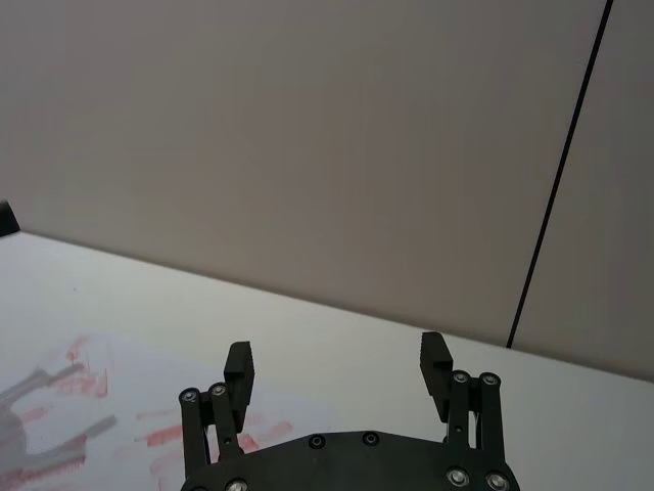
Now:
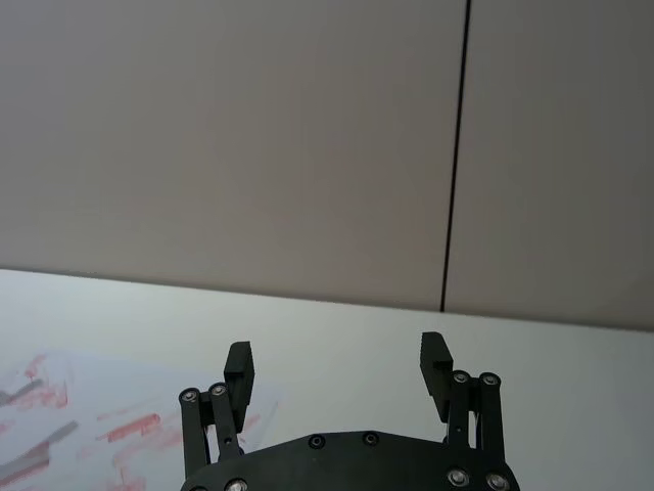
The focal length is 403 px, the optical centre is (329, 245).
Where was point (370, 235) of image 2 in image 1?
[441, 253]
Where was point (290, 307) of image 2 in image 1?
[344, 319]
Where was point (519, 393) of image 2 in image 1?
[603, 457]
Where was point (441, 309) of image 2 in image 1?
[508, 345]
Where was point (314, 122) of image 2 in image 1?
[399, 124]
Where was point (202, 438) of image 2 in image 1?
on the gripper
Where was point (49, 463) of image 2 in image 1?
[85, 461]
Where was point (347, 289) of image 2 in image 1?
[406, 308]
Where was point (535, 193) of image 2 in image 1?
[642, 231]
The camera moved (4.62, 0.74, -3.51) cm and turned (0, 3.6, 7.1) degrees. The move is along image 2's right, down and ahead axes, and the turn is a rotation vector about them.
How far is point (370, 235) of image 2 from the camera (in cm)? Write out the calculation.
Match in image 1: (441, 253)
Lens distortion: small
Corrected for the turn = (441, 253) rotated by (0, -3.6, -7.1) degrees = (414, 241)
Parallax in x = 414 - 370 = 44 px
Pixels from centre = 414 - 329 = 85 px
Depth = (focal length * move right - pixels from centre * move ahead) / parallax = (403 * 4.62 - 85 * (-3.51)) / 44 = (1861.86 - (-298.35)) / 44 = 2160.21 / 44 = 49.1 cm
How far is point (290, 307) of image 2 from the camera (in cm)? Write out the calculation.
Match in image 1: (344, 319)
Lens distortion: small
Corrected for the turn = (344, 319) rotated by (0, -3.6, -7.1) degrees = (328, 318)
Parallax in x = 328 - 290 = 38 px
Pixels from centre = 328 - 329 = -1 px
Depth = (focal length * move right - pixels from centre * move ahead) / parallax = (403 * 4.62 - (-1) * (-3.51)) / 38 = (1861.86 - 3.51) / 38 = 1858.35 / 38 = 48.9 cm
